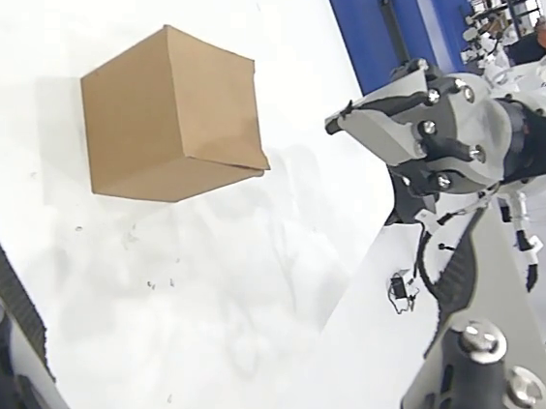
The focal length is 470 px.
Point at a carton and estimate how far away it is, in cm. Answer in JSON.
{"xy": [171, 116], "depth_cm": 25.5}
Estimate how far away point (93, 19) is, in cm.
33.0
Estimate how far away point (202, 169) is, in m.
0.276
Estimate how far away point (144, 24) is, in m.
0.376
